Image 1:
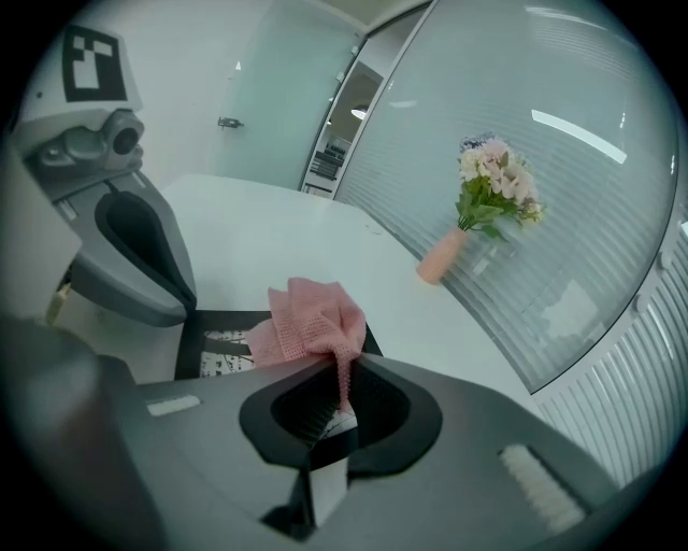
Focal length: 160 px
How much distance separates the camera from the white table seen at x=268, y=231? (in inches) 9.2
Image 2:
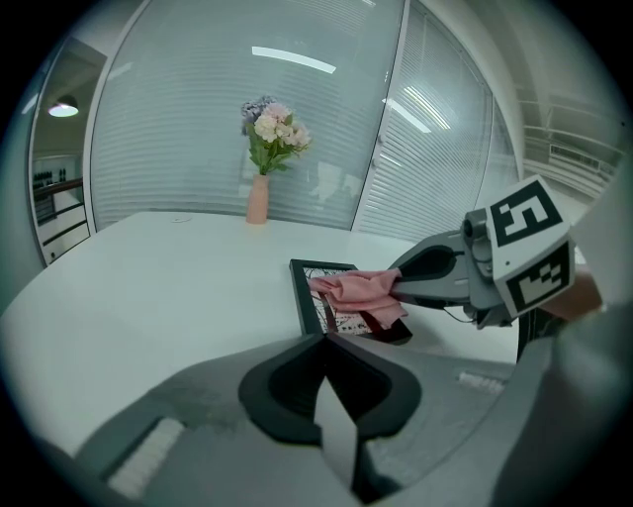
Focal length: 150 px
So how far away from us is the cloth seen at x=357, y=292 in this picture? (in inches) 6.0
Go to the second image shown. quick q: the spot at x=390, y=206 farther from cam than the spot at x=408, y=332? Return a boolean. true
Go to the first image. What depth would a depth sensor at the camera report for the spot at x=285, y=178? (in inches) 57.1
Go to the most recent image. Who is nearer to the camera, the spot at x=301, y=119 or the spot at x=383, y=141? spot at x=301, y=119
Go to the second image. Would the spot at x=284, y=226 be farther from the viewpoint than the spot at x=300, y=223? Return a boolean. false
